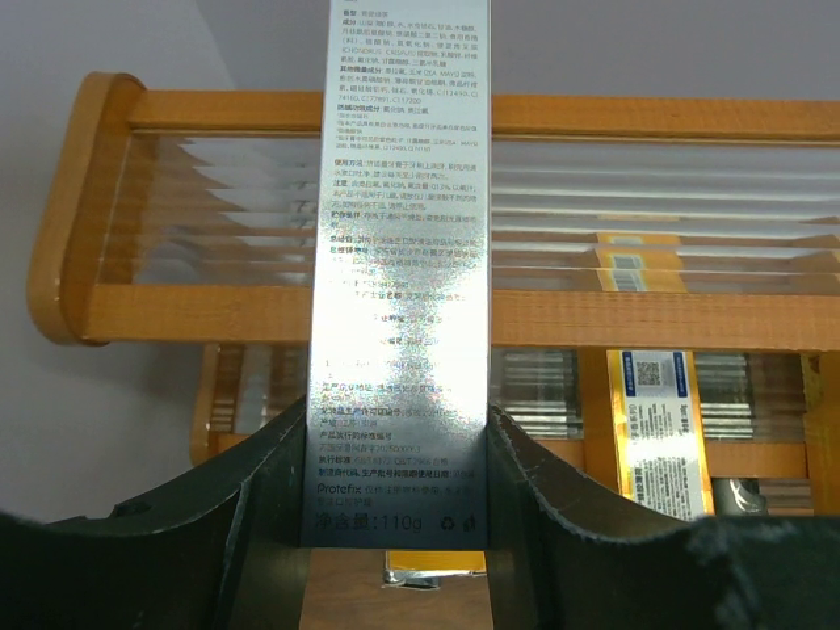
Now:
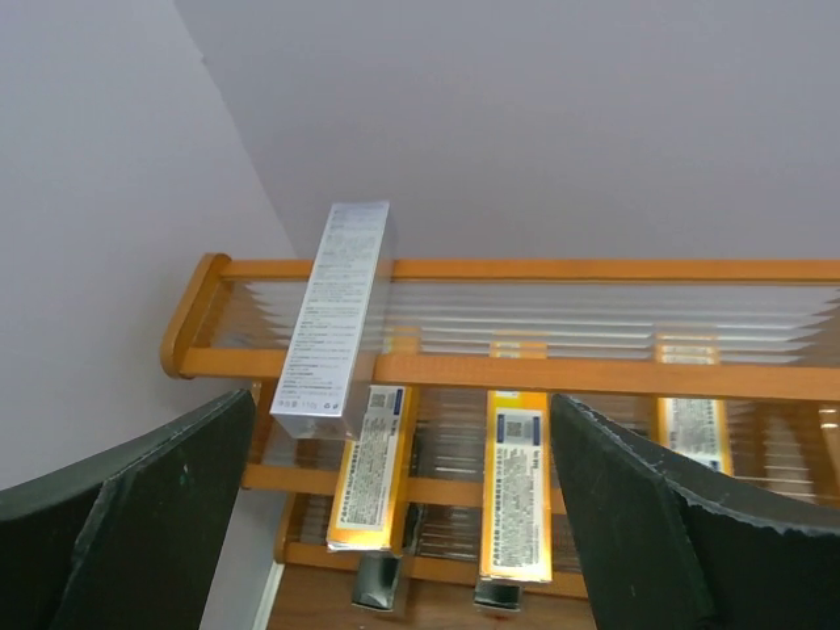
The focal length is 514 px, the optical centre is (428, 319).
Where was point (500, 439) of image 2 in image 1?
[631, 390]
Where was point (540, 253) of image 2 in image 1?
[623, 89]
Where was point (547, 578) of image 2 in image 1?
hidden
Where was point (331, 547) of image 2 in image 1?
[394, 579]
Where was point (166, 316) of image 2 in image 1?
[21, 213]
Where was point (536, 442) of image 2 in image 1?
[681, 393]
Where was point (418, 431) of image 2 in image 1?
hidden
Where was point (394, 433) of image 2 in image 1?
hidden
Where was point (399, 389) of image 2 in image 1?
hidden
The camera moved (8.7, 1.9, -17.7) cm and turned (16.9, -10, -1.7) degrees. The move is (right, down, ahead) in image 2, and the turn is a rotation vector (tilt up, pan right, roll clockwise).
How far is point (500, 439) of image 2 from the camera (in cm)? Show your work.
Match in image 1: (631, 390)
Lens distortion: small
With the camera's turn undone = (631, 390) rotated by (-16.9, 10, 1.7) degrees = (766, 581)
Parallax in x = 766 - 500 = 266 px
Pixels from centre = 766 - 428 = 338 px
Depth = (focal length * move right - pixels from centre * move ahead) / parallax = (514 * 8.7 - 338 * (-17.7)) / 266 = (4471.8 - (-5982.6)) / 266 = 10454.4 / 266 = 39.3 cm
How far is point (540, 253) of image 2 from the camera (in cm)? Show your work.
Match in image 1: (623, 89)
Lens distortion: small
With the camera's turn undone = (623, 89) rotated by (-16.9, 10, 1.7) degrees = (717, 250)
Parallax in x = 717 - 540 = 177 px
Pixels from centre = 717 - 428 = 289 px
Depth = (focal length * move right - pixels from centre * move ahead) / parallax = (514 * 8.7 - 289 * (-17.7)) / 177 = (4471.8 - (-5115.3)) / 177 = 9587.1 / 177 = 54.2 cm
